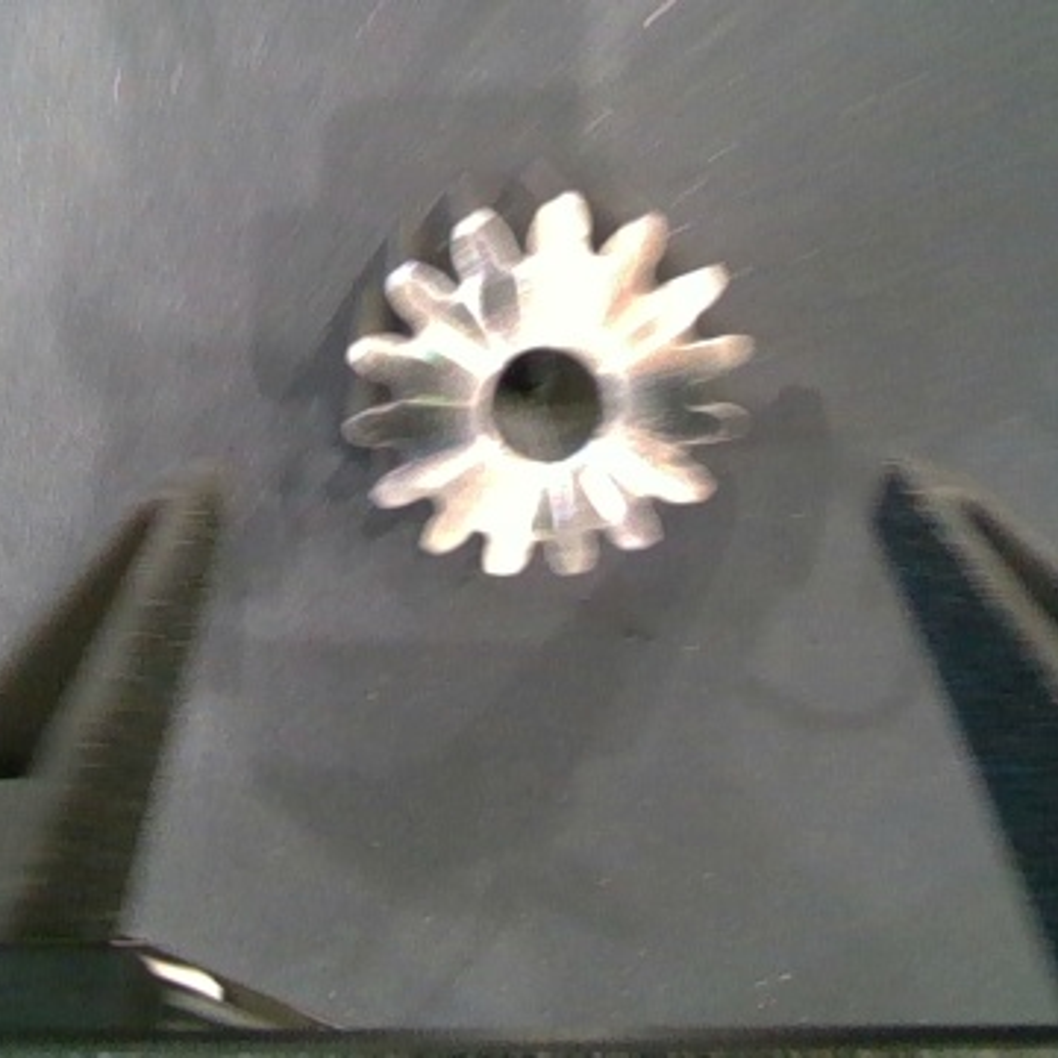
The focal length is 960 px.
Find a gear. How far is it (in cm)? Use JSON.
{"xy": [545, 421], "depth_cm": 13.0}
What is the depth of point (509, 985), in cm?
21.0
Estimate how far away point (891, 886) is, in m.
0.203
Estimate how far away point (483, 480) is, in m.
0.126
